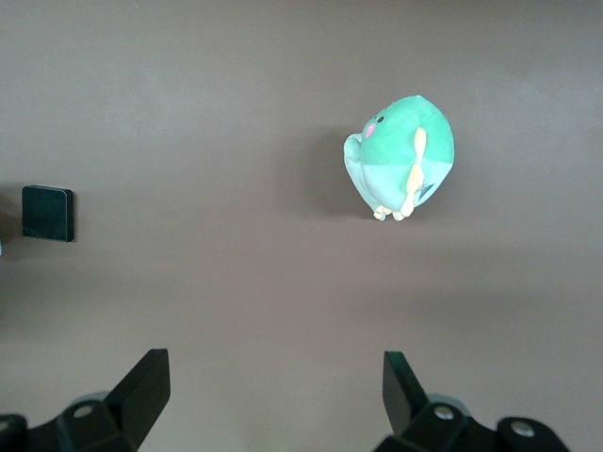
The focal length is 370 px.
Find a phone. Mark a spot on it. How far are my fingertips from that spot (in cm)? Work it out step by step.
Where the fingertips would meet: at (279, 360), depth: about 16.4 cm
Phone: at (47, 213), depth: about 57.3 cm
Ahead = object depth - fingertip depth = 57.3 - 16.4 = 40.9 cm
Right of the fingertips: about -39.6 cm
Down from the fingertips: about -8.2 cm
Distance = sqrt(ahead^2 + right^2 + down^2) = sqrt(40.9^2 + (-39.6)^2 + (-8.2)^2) = 57.5 cm
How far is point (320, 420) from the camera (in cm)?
63.7
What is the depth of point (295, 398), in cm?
63.2
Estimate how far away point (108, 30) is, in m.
0.53
